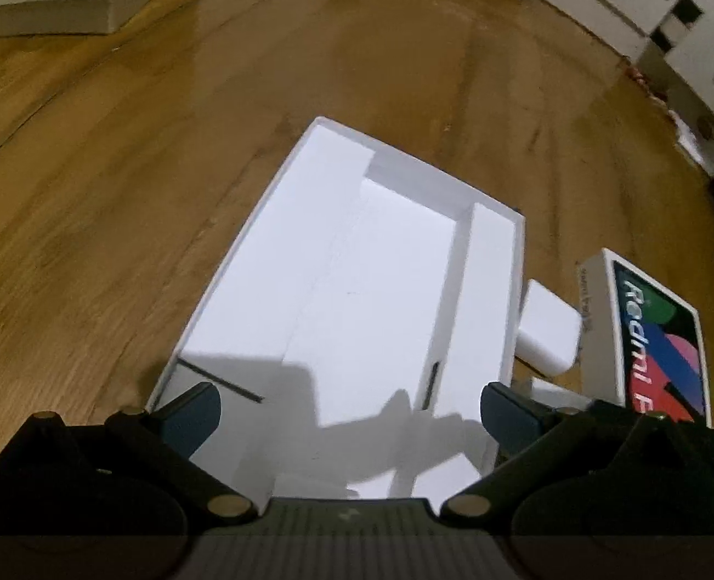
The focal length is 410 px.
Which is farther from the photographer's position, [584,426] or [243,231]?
[243,231]

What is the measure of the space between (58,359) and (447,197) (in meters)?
0.282

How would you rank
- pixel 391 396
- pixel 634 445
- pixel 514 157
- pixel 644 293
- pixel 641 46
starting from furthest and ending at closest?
1. pixel 641 46
2. pixel 514 157
3. pixel 644 293
4. pixel 391 396
5. pixel 634 445

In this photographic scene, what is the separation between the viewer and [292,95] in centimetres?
32.8

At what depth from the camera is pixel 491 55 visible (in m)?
0.509

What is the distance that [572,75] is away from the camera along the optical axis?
0.614 metres

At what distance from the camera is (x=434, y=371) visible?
0.235m

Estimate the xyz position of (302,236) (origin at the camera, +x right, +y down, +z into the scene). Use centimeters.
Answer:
(-3.1, -3.1, 22.9)

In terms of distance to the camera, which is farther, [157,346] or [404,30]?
[404,30]

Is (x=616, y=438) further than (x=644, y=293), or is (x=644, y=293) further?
(x=644, y=293)

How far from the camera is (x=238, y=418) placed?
6.93 inches

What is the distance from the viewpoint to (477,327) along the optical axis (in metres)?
0.235

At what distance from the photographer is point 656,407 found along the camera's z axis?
24.9 cm

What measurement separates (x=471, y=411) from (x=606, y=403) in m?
0.118

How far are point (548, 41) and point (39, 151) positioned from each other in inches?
34.74

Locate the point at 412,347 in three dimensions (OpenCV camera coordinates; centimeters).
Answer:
(3.4, 3.6, 25.0)

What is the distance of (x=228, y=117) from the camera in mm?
295

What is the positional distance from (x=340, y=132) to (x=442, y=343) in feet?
0.524

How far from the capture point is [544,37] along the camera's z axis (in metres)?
0.676

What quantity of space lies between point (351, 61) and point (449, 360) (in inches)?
12.82

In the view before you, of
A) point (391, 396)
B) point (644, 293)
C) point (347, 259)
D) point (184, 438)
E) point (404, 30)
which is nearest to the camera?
point (184, 438)

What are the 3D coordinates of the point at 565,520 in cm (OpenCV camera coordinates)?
(3.4, 3.7, 5.2)

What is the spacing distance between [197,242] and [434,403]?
170 mm
